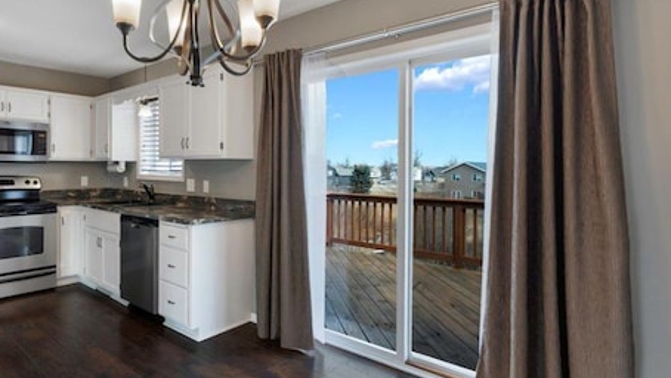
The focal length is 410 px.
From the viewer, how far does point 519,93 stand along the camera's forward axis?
6.60 ft

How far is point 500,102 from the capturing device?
83.7 inches

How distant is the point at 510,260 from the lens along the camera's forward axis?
7.05 ft

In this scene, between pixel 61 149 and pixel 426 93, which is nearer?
pixel 426 93

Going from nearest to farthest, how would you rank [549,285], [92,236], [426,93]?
[549,285], [426,93], [92,236]

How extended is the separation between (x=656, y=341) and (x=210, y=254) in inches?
102

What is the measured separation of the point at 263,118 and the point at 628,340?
2.43 m

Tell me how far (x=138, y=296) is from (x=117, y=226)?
0.73m

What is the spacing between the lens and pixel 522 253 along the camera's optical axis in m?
2.02

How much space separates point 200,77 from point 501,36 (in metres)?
1.50

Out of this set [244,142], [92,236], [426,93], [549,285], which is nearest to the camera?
[549,285]

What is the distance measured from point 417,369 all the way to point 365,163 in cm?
139

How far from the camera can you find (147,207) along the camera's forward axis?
384cm

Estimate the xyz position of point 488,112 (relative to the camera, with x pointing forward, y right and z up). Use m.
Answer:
(2.30, 0.81, 0.42)

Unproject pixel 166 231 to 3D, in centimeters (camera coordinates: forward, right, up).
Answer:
(314, -136, -34)

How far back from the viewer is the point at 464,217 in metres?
2.66

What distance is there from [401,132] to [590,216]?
118 cm

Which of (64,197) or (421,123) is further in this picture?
(64,197)

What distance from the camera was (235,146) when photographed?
3334 mm

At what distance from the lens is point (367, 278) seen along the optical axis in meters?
3.12

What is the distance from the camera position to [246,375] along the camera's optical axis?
262 centimetres

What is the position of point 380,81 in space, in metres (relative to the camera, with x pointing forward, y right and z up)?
(2.87, 0.30, 0.76)

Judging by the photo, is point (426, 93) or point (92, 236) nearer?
point (426, 93)
